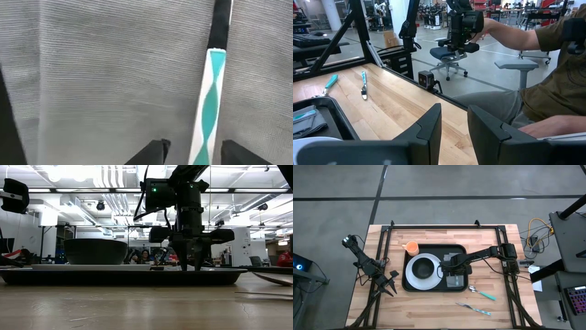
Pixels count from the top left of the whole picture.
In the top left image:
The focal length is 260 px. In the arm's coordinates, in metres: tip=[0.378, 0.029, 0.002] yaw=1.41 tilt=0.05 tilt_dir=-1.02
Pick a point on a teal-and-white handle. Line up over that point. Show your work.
Teal-and-white handle: at (207, 126)
Where the gripper would land: (198, 155)
Gap right in the picture ~ 0.004 m
Gap up in the picture ~ 0.013 m
Picture right, in the arm's axes = (cos(yaw), sin(yaw)) = (cos(1.41), sin(1.41)) = (0.160, 0.987)
Picture up, in the arm's axes = (-sin(yaw), cos(yaw)) = (-0.987, 0.160)
Move = gap right * picture right + gap up * picture up = 0.004 * (0.160, 0.987) + 0.013 * (-0.987, 0.160) = (-0.012, 0.006) m
Goal = tip + move = (0.378, 0.029) + (-0.012, 0.006) = (0.366, 0.035) m
Length of the move = sqrt((-0.012)**2 + 0.006**2) = 0.013 m
Already lined up (within 0.02 m)? 0.013 < 0.02, so yes
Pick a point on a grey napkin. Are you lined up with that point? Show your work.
Grey napkin: at (110, 87)
Where the gripper would land: (198, 155)
Gap right in the picture ~ -0.035 m
Gap up in the picture ~ 0.029 m
Picture right, in the arm's axes = (cos(yaw), sin(yaw)) = (cos(1.41), sin(1.41)) = (0.160, 0.987)
Picture up, in the arm's axes = (-sin(yaw), cos(yaw)) = (-0.987, 0.160)
Move = gap right * picture right + gap up * picture up = -0.035 * (0.160, 0.987) + 0.029 * (-0.987, 0.160) = (-0.034, -0.030) m
Goal = tip + move = (0.378, 0.029) + (-0.034, -0.030) = (0.344, -0.001) m
Length of the move = sqrt((-0.034)**2 + (-0.030)**2) = 0.045 m
Lined up (within 0.02 m)? 0.045 >= 0.02, so no
